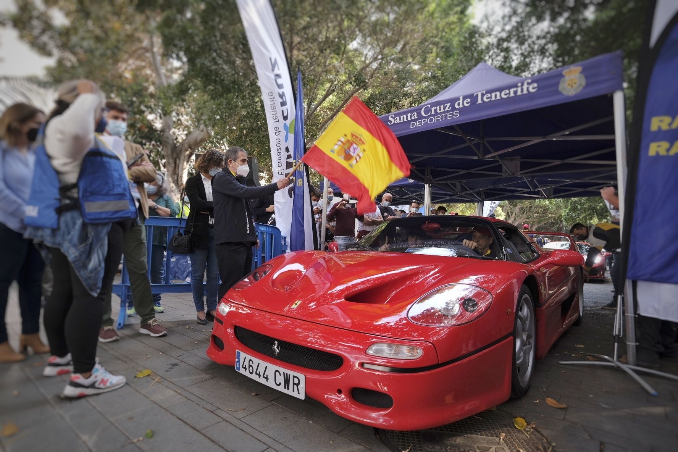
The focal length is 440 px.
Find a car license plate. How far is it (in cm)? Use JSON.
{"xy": [271, 375], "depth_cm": 283.1}
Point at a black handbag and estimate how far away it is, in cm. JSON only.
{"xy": [181, 238], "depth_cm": 472.8}
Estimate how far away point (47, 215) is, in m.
1.280
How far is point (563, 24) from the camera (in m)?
2.055
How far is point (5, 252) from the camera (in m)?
1.288
